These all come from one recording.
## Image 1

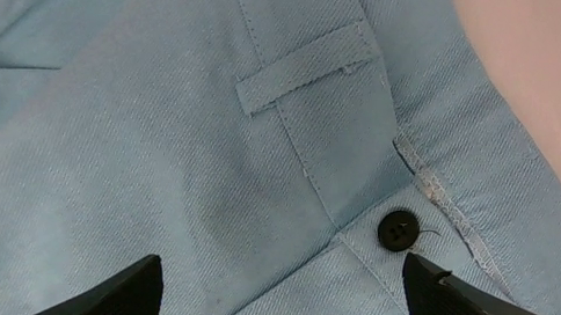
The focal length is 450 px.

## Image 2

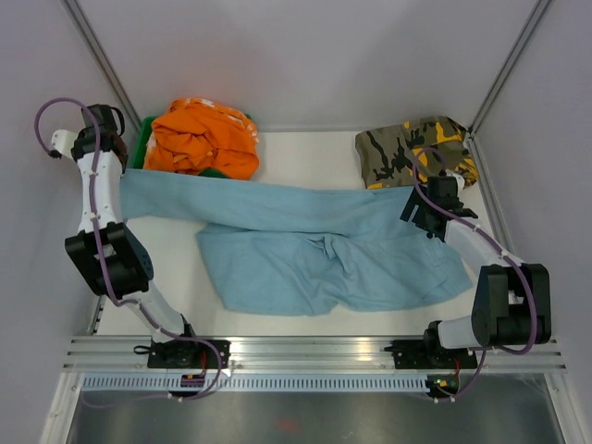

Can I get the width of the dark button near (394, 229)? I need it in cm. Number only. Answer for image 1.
1.9
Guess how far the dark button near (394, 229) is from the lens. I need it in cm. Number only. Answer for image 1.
19.6
